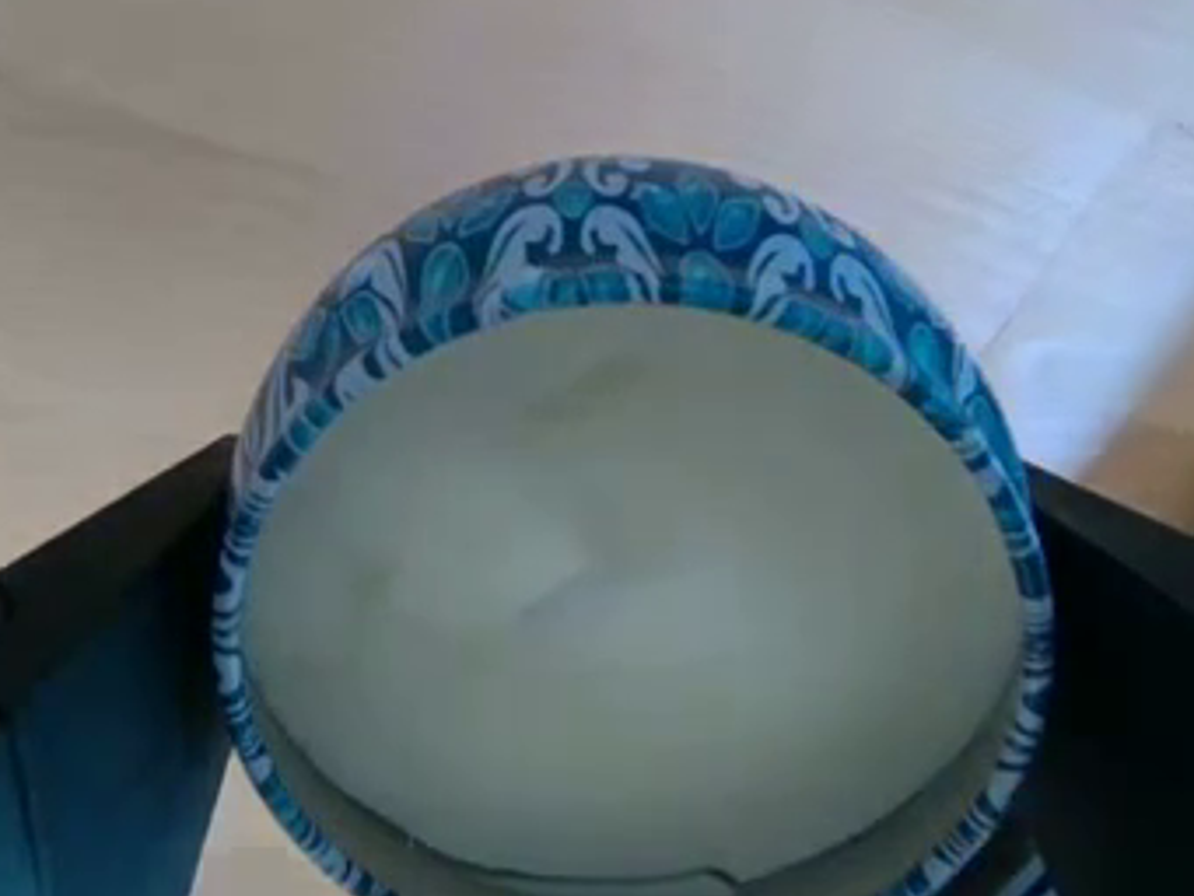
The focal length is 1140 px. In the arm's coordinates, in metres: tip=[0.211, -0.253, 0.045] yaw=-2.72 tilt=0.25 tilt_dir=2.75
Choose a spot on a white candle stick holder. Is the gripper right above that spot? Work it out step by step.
White candle stick holder: pixel (639, 617)
Spot straight below the gripper: (615, 490)
Error right in the picture ≈ -0.005 m (as if seen from straight overhead; perspective puts the point's pixel right of the landing spot)
Error up in the picture ≈ 0.009 m (as if seen from straight overhead; perspective puts the point's pixel below the landing spot)
Picture right, in the arm's axes = (cos(yaw), sin(yaw)) = (cos(-2.72), sin(-2.72)) = (-0.912, -0.409)
Picture up, in the arm's axes = (-sin(yaw), cos(yaw)) = (0.409, -0.912)
Move = error right × picture right + error up × picture up = -0.005 × (-0.912, -0.409) + 0.009 × (0.409, -0.912) = (0.008, -0.006) m
Goal = tip + move = (0.211, -0.253) + (0.008, -0.006) = (0.219, -0.259) m
Length of the move = √(0.008² + (-0.006)²) = 0.010 m
Lined up (within 0.02 m)? 0.010 < 0.02, so yes
